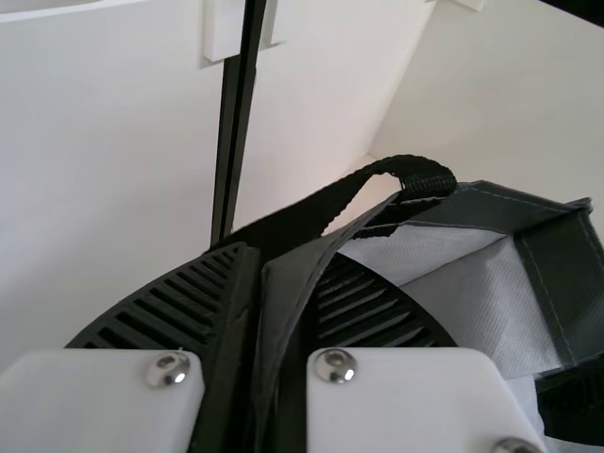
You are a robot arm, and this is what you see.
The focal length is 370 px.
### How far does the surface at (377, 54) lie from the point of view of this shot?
56.2cm or so.

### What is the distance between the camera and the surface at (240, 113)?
Depth: 36.0cm.

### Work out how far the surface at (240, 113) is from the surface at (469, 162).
It comes to 55.7cm.

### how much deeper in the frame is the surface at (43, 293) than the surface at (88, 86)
Estimated 7.0cm.

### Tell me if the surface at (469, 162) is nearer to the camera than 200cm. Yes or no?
Yes.

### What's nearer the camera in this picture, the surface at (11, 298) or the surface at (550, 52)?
Pretty sure it's the surface at (11, 298).

